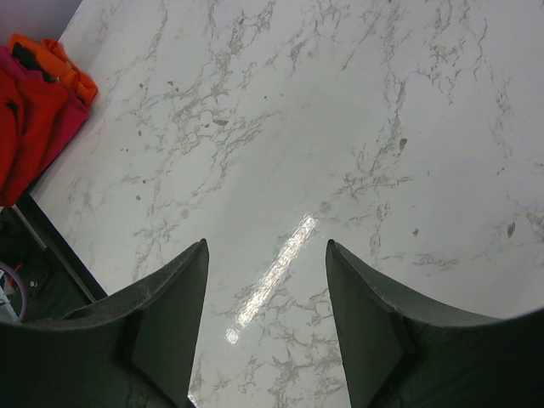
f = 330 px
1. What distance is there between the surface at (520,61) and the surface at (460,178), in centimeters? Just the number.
12.9
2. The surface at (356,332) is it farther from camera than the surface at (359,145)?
No.
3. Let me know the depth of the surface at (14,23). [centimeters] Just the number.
64.9
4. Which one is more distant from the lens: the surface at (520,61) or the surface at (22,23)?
surface at (22,23)
